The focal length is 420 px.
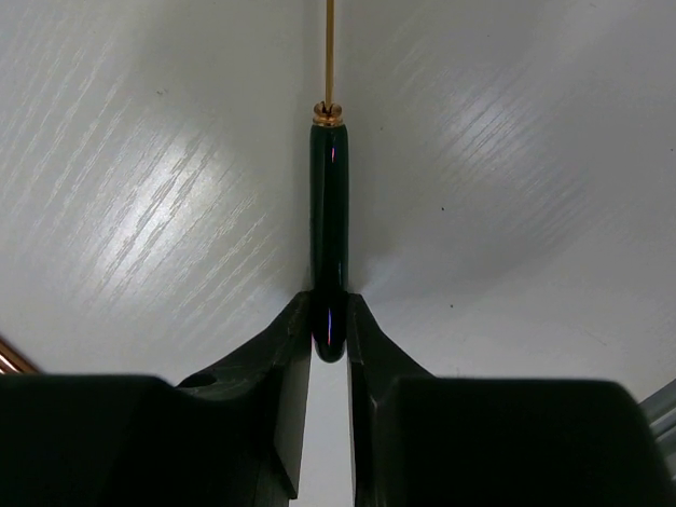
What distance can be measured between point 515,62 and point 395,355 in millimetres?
88

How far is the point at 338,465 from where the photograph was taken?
0.641 feet

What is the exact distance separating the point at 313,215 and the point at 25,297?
0.100m

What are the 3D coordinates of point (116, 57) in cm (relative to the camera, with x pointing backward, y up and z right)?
(-10.9, 5.1, -5.7)

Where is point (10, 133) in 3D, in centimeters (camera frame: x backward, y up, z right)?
(-11.6, 3.3, -9.0)

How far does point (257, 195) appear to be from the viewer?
0.427 ft

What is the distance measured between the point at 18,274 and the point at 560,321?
0.193 m

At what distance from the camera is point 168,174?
12.5 centimetres

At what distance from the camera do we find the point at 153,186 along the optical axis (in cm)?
12.6

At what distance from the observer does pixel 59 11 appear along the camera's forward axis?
10.4 centimetres

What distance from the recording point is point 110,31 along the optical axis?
0.107m

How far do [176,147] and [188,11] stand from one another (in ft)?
0.116

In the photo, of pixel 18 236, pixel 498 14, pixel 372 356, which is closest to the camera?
pixel 372 356

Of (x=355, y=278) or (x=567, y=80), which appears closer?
(x=567, y=80)

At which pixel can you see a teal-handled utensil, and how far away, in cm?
(329, 199), 12.5 cm

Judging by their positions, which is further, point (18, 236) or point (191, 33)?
point (18, 236)

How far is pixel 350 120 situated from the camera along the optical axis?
0.121 metres

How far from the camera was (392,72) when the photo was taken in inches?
4.55
